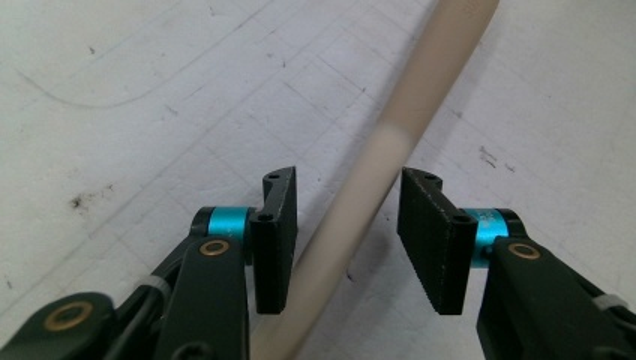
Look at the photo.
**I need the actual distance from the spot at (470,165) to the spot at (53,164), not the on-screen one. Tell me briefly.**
Roughly 148 millimetres.

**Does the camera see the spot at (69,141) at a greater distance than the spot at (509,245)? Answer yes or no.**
Yes

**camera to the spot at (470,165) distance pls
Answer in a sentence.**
I'd say 128 millimetres.

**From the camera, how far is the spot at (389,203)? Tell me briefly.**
103 millimetres.

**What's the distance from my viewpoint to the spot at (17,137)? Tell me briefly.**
About 107 millimetres from the camera.

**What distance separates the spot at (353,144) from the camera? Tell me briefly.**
About 124 millimetres from the camera.

